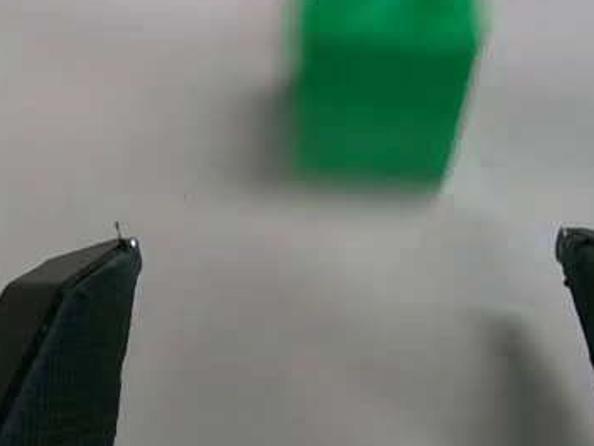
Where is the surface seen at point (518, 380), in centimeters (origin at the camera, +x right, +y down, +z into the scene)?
(3.6, 2.6, 10.9)

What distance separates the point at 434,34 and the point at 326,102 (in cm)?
2.3

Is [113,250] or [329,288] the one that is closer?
[113,250]

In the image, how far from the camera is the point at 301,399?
108 millimetres

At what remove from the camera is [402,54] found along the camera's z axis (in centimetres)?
11.4

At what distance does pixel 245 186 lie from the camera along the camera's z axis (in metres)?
0.139

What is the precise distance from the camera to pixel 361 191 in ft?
0.451

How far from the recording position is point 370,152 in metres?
0.130

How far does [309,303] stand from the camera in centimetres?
12.0

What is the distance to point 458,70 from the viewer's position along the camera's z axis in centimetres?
11.4

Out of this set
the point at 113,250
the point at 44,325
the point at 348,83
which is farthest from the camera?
the point at 348,83

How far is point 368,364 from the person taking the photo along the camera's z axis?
0.368 feet

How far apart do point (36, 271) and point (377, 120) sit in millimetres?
68

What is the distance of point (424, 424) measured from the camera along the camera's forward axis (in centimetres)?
10.5

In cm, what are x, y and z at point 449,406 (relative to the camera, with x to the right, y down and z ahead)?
(2.5, 2.9, 10.7)

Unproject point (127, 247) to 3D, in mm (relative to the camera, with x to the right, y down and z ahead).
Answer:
(-25, 4, 98)

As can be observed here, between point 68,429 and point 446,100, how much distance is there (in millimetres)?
83

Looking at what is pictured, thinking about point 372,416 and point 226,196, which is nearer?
point 372,416

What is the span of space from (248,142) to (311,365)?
5.6cm

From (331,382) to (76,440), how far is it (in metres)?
0.048

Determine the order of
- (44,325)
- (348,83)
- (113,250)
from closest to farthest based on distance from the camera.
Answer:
(44,325), (113,250), (348,83)

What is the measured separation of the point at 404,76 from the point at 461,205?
31 millimetres
